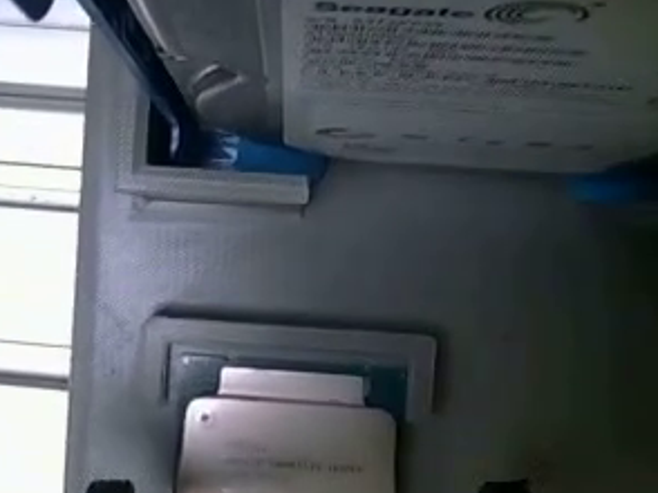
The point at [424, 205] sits 18.4 cm from the camera.
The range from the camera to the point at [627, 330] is 18.7 cm.
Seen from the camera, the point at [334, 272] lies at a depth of 18.4 cm.
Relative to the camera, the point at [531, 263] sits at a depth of 18.6 cm.
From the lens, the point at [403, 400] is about 17.4 cm away.
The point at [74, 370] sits 18.2 cm from the camera.
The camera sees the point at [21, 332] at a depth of 18.7 cm.
